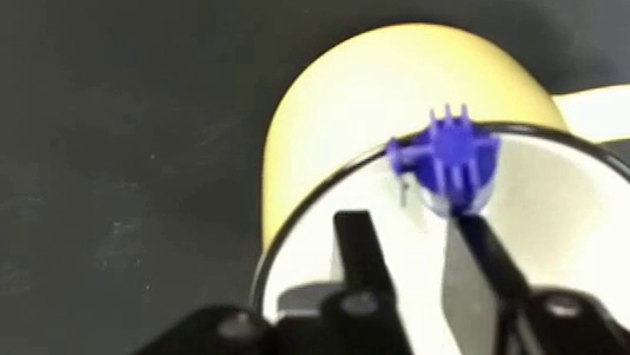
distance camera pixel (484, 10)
approximately 253 millimetres
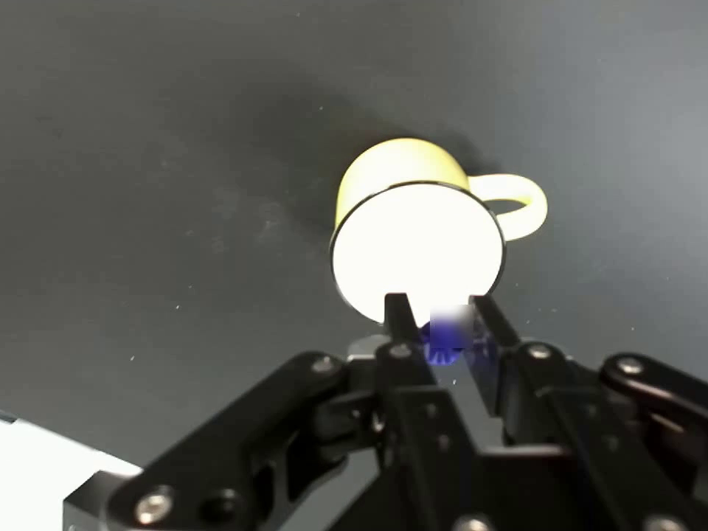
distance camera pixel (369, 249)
approximately 290 millimetres
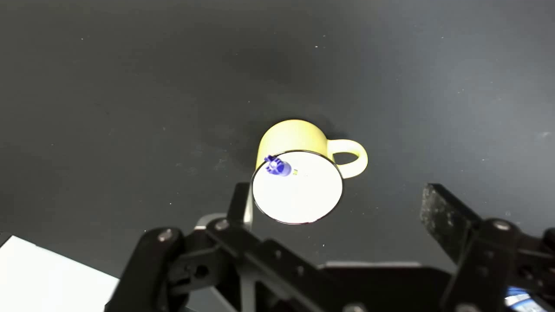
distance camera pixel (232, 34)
approximately 327 millimetres
